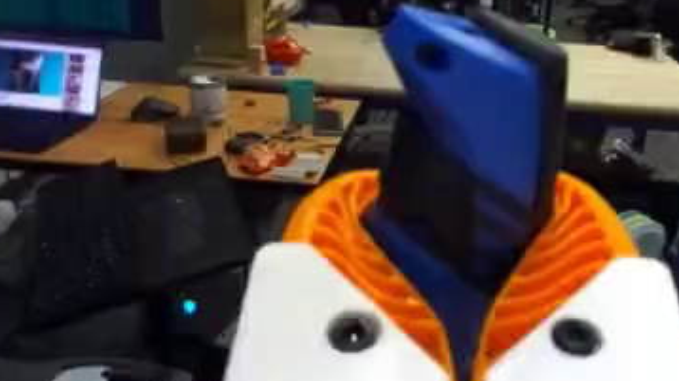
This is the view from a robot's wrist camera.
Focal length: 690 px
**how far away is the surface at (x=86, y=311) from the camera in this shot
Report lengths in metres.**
0.90

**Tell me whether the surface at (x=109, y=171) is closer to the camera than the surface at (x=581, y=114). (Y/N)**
Y

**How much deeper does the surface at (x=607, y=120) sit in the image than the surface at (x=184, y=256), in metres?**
1.20

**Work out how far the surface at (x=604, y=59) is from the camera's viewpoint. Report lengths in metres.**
2.72

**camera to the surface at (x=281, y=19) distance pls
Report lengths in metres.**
2.88

